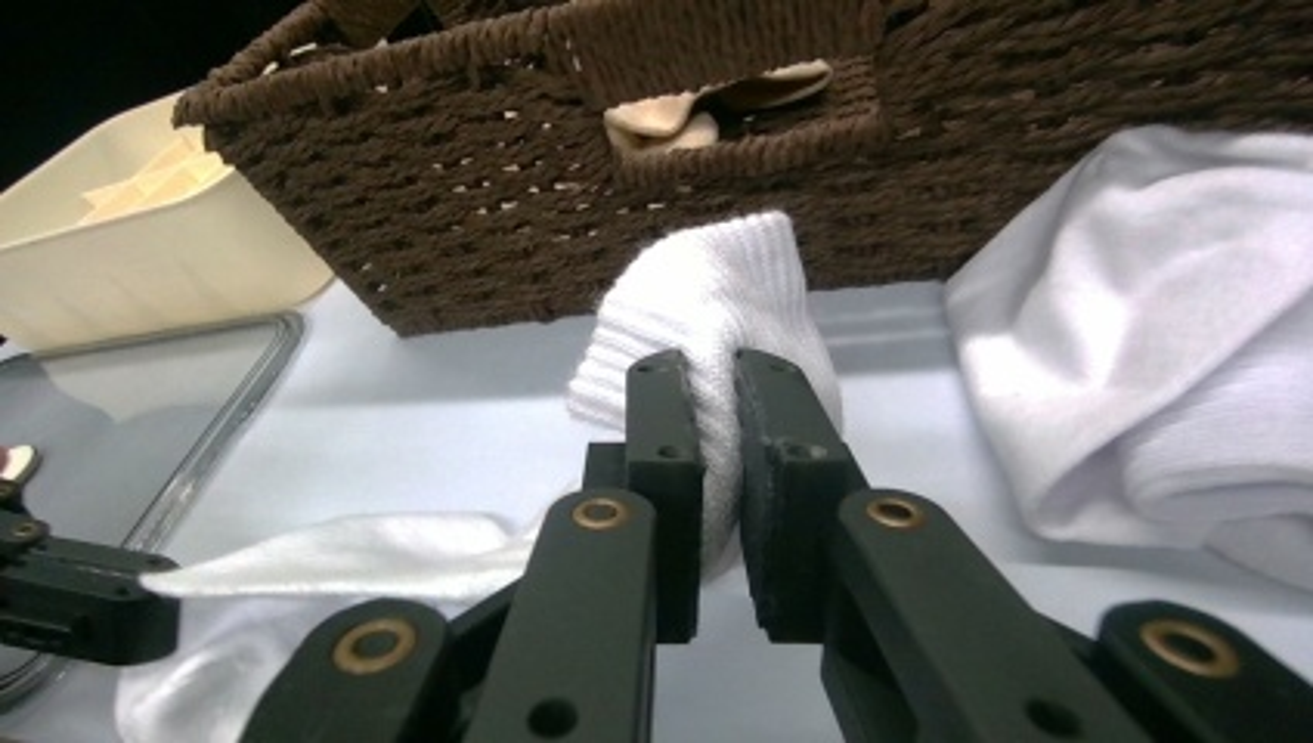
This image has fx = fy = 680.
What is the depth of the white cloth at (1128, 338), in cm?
16.8
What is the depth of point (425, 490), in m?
0.238
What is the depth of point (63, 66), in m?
1.120
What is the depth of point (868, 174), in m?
0.202
